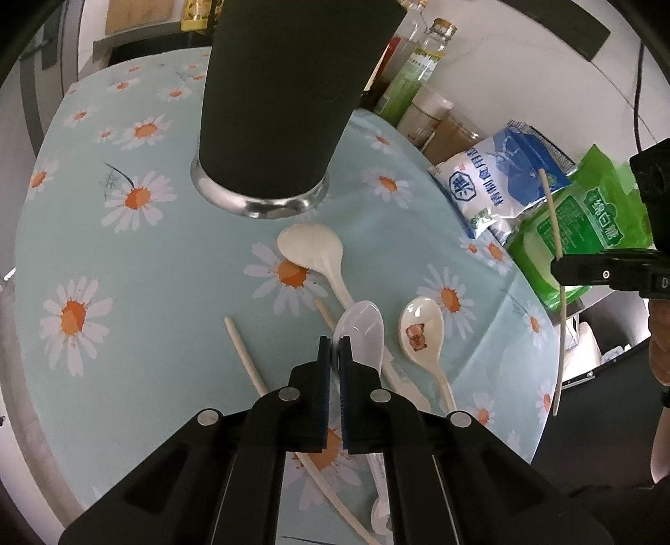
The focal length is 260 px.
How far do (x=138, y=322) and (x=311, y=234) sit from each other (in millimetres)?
121

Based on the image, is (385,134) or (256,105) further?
(385,134)

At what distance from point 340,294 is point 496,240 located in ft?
0.84

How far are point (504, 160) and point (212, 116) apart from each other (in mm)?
317

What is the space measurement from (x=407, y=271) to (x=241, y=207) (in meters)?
0.14

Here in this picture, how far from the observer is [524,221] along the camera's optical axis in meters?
0.28

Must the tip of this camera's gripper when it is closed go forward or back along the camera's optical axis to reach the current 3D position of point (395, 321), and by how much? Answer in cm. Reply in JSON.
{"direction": "forward", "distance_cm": 4.3}

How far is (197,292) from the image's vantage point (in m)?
0.13

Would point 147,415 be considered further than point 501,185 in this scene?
No

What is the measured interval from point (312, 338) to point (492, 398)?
0.16 m

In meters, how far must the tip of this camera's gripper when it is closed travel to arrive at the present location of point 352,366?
0.04

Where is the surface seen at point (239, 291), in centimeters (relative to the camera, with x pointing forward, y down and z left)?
(14.4, 0.7, 5.7)

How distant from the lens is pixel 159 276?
0.13 meters

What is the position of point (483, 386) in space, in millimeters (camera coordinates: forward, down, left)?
(175, 87, -120)

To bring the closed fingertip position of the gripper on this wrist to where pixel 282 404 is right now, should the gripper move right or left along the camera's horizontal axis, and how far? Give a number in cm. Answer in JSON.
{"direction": "left", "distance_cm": 1.7}

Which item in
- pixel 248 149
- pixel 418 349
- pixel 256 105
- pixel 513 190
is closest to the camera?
pixel 256 105

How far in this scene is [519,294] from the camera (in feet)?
0.85

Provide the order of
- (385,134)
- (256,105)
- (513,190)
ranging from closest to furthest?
(256,105)
(513,190)
(385,134)

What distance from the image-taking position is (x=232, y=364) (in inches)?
4.83

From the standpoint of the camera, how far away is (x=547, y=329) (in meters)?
0.26

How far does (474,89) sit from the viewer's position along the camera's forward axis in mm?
266

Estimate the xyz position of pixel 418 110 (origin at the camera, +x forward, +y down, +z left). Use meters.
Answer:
(0.287, -0.232, -0.113)

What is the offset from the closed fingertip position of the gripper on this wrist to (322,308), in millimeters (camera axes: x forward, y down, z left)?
(28, -18, 8)

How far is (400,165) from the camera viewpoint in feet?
0.95

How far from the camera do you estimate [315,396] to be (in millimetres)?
81

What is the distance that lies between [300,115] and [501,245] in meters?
0.30

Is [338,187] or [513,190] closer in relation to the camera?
[338,187]
